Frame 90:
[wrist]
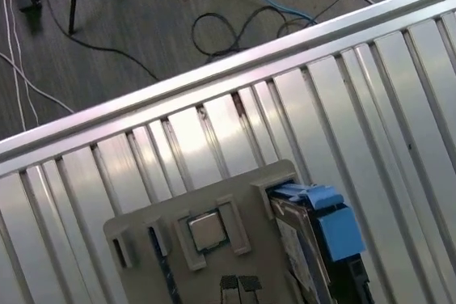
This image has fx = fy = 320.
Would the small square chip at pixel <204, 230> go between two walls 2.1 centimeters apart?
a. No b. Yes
a
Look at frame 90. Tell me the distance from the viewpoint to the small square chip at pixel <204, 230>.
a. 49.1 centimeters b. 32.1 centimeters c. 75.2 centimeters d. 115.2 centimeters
b
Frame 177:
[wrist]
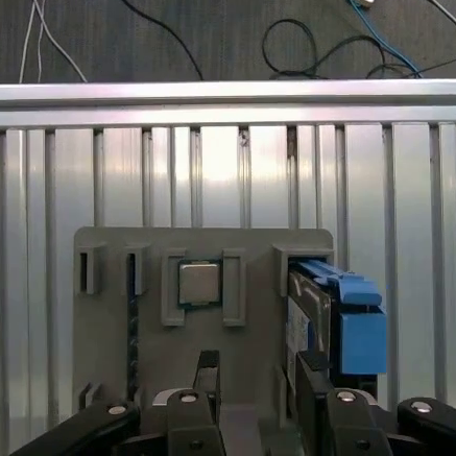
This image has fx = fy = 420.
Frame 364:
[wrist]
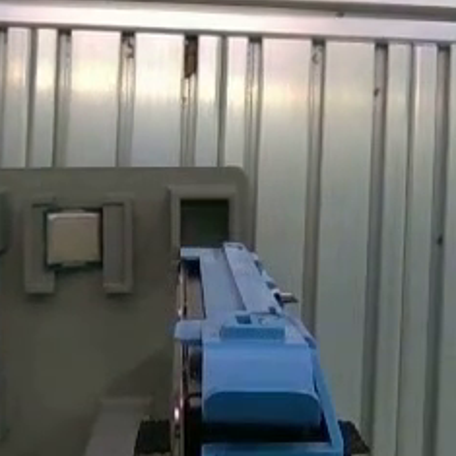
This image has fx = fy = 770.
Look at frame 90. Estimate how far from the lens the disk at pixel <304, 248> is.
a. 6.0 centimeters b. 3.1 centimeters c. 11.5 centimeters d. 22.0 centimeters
d
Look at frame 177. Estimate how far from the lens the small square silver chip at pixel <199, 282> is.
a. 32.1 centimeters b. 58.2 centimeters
a
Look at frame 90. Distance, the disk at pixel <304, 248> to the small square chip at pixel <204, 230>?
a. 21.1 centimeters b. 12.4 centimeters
b
